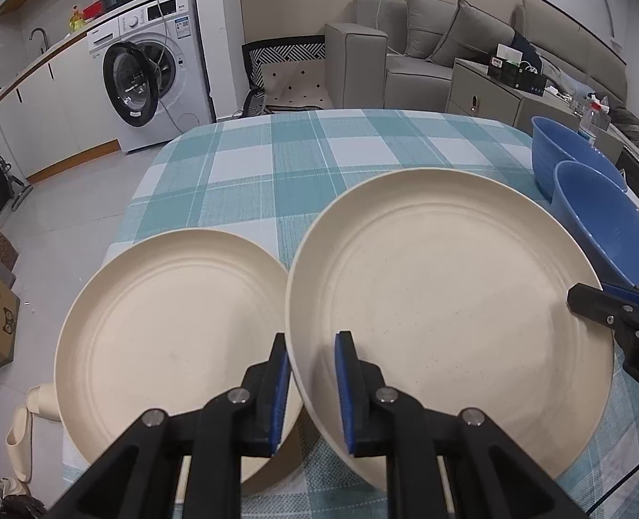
### The spot at (445, 60) and the spot at (479, 179): which of them is farther from the lens?
The spot at (445, 60).

### How far off is the spot at (557, 257) from whoever took this picture, in centimeters? A rough figure will do.
15 centimetres.

### Give me the range from the camera to the spot at (277, 228). In centimeters, please. A rough figure will do.
25 centimetres.

